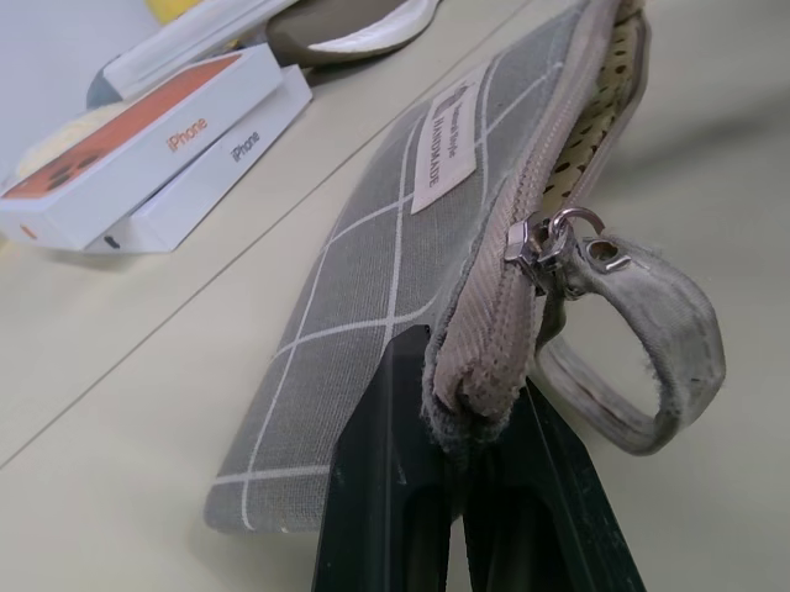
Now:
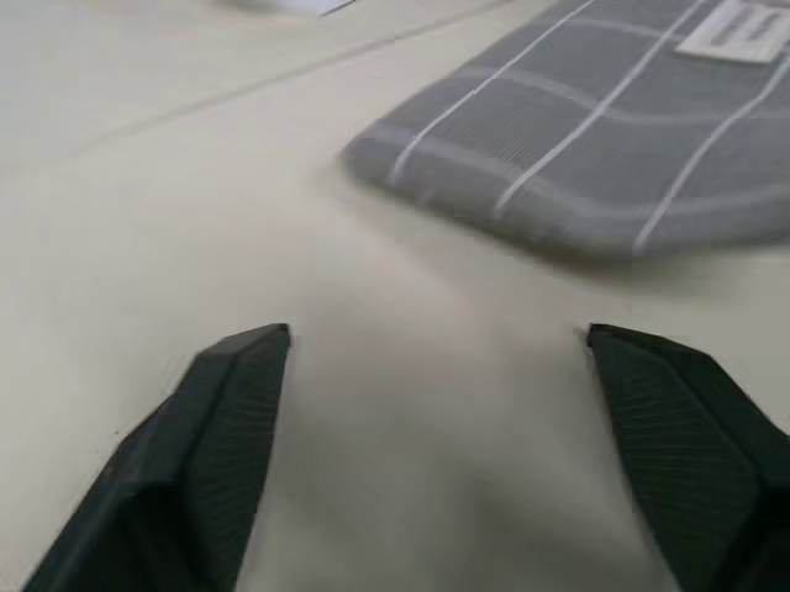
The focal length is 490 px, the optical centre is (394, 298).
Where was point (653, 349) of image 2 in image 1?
on the gripper
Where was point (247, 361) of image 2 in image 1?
on the gripper
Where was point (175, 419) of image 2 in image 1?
on the gripper
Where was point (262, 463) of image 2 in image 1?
on the gripper
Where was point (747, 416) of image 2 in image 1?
on the gripper
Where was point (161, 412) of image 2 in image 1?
on the gripper
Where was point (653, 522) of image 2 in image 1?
on the gripper
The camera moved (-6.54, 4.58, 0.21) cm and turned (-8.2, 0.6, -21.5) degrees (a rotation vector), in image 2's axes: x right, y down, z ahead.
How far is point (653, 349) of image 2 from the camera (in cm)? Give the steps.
Match in image 1: it moves with the camera, so can't triangulate
Estimated depth ≈ 7.8 cm
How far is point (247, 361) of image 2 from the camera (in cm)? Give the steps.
Match in image 1: it moves with the camera, so can't triangulate
Estimated depth ≈ 7.7 cm
